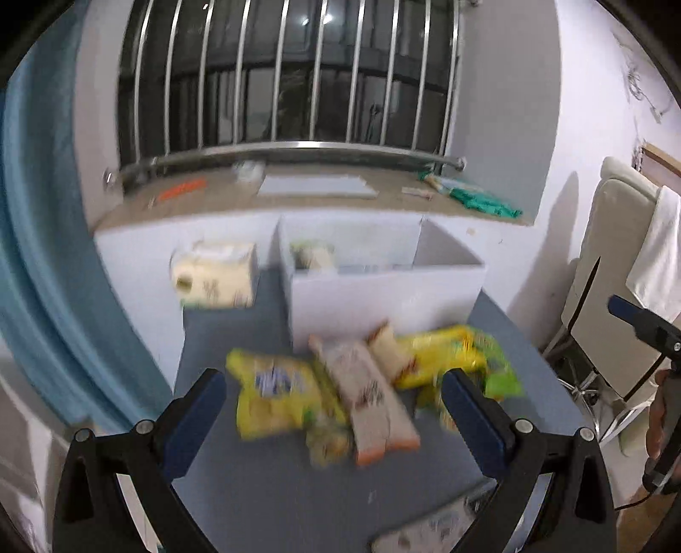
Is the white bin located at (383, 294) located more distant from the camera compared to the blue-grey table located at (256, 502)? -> yes
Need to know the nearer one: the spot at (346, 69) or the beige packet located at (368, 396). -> the beige packet located at (368, 396)
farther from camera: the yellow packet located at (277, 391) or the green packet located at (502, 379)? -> the green packet
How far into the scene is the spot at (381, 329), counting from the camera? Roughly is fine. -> approx. 13in
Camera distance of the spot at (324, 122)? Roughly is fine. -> approx. 31in
